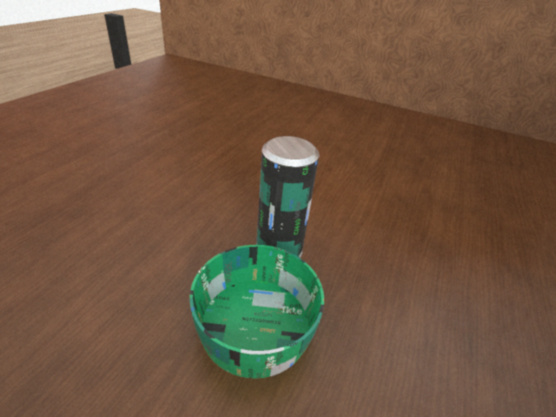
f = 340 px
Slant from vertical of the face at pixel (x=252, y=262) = 7°
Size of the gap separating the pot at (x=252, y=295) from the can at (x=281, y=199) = 1.7 centimeters
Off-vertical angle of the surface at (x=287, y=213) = 0°
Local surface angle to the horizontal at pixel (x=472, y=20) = 90°
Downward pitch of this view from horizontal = 38°
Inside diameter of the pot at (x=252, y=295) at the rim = 10.7 centimeters
